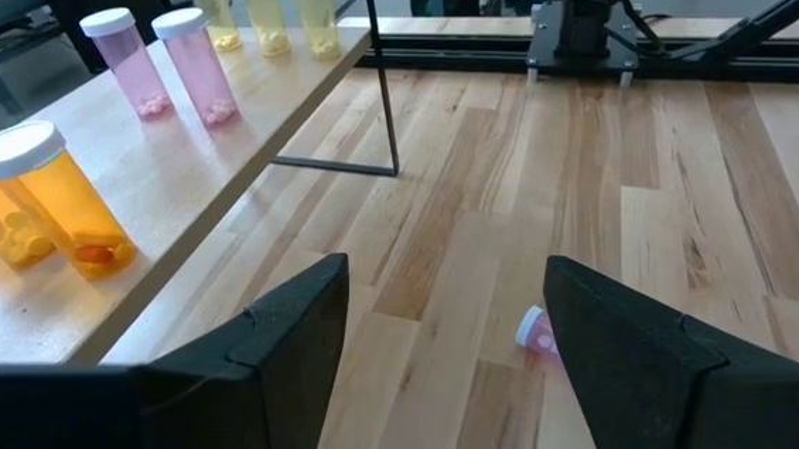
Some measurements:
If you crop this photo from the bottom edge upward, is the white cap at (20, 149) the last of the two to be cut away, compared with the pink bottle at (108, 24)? no
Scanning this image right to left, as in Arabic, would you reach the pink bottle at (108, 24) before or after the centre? after
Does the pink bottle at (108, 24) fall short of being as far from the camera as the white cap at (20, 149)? no
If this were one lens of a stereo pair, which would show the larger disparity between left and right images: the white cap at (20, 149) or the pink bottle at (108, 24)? the white cap
